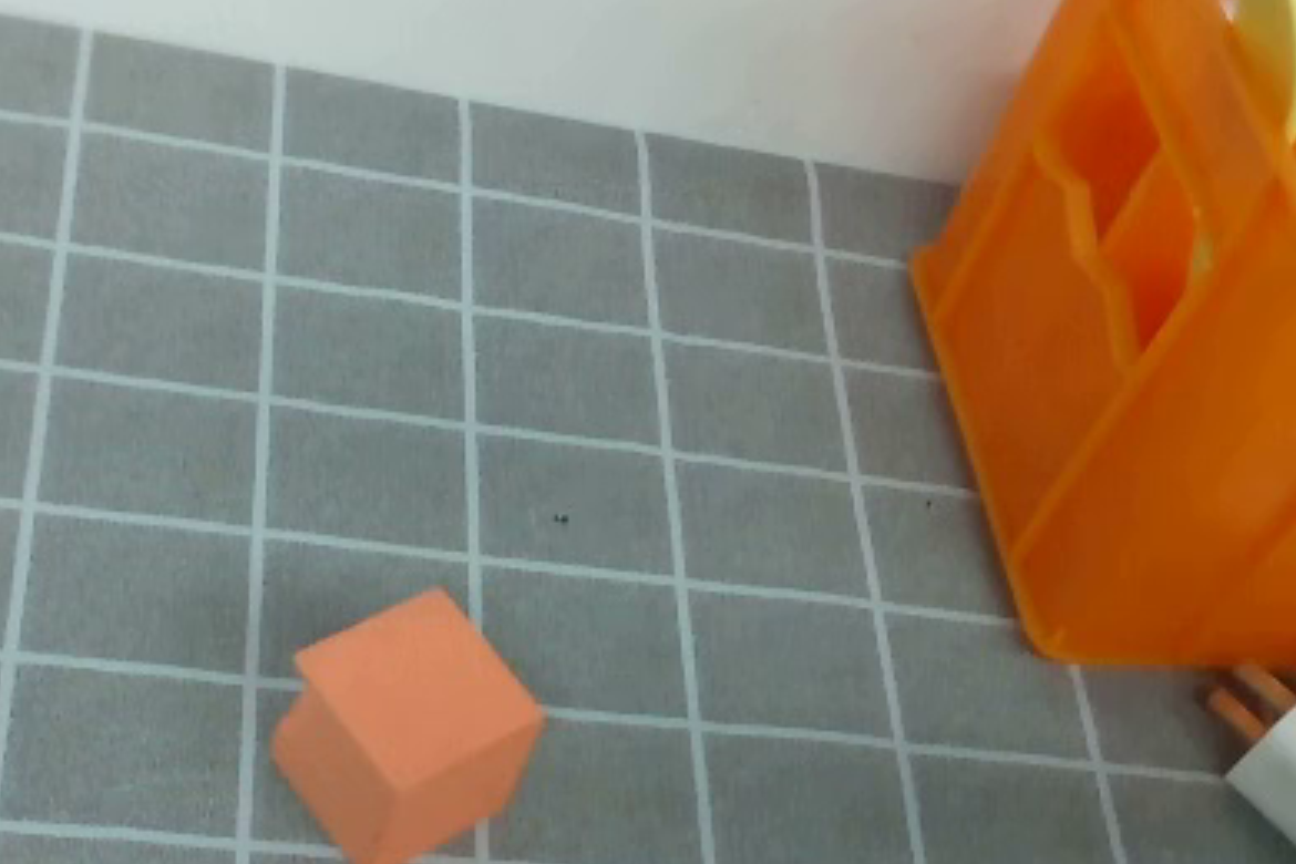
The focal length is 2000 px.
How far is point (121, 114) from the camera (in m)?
0.513
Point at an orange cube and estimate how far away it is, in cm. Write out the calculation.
Pixel: (403, 742)
Edge pixels: (306, 800), (498, 657)
Apparent size = √((498 - 306)² + (800 - 657)²) = 239 px
Actual size ≈ 4.9 cm
Distance from the camera = focal length × actual size / apparent size = 2000 × 4.9 / 239 = 41.0 cm
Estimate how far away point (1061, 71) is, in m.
0.468
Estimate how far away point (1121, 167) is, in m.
0.462
